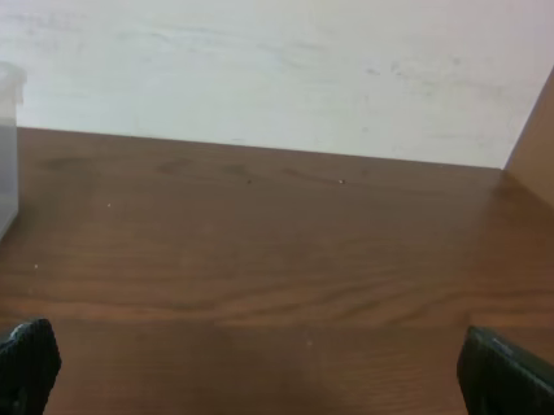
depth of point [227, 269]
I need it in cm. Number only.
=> 38.2
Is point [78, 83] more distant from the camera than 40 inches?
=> No.
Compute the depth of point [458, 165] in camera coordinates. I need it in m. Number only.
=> 0.708
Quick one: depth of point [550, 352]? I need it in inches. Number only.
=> 14.3
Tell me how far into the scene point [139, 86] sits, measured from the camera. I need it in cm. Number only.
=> 56.3
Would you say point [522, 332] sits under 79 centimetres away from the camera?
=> Yes.
